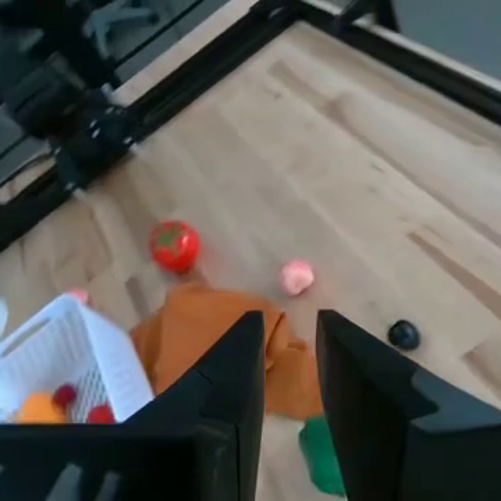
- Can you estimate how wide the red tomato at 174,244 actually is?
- 2 in
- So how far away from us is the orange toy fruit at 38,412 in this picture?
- 17 in
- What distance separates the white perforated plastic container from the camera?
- 18 in
